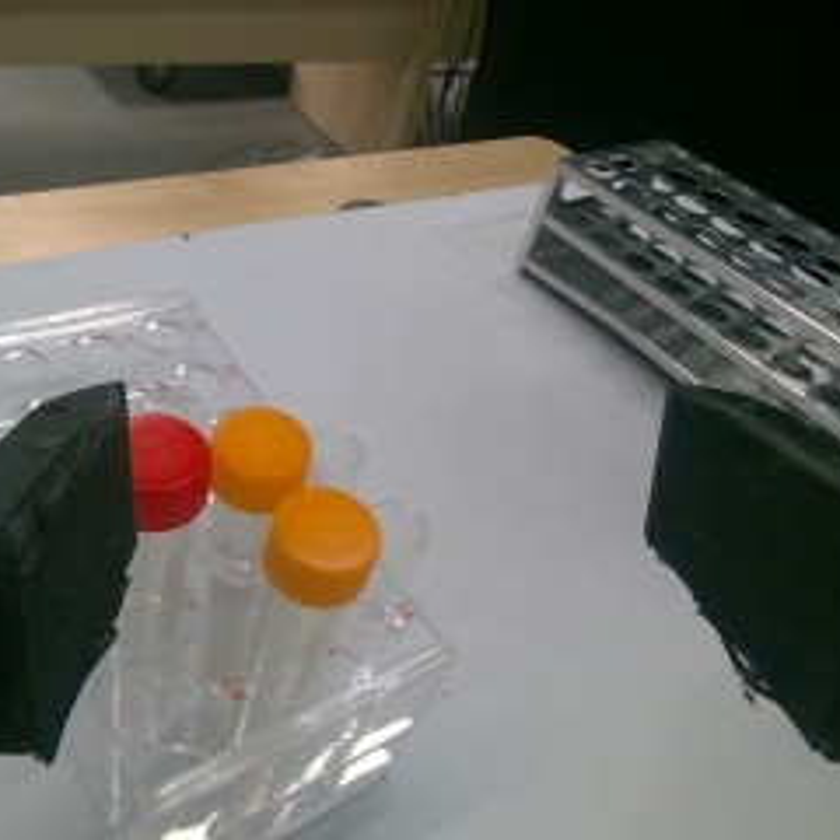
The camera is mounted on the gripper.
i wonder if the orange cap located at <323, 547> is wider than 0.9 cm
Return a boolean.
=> True
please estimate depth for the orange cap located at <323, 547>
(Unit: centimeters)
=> 13.7 cm.
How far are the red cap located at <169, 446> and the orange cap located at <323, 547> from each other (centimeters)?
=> 3.4 cm.
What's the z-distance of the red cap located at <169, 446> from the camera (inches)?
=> 5.5 in.
